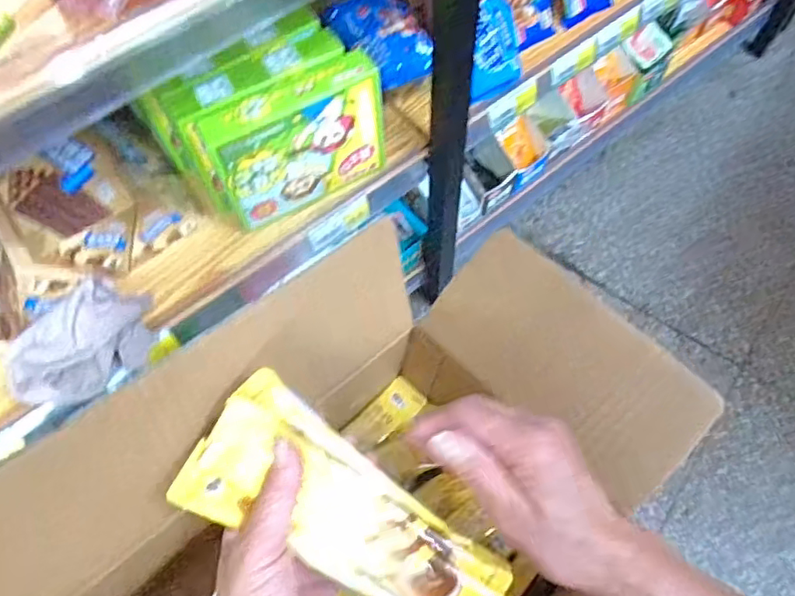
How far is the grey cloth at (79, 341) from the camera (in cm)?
55.3
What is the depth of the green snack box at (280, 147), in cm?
60.2
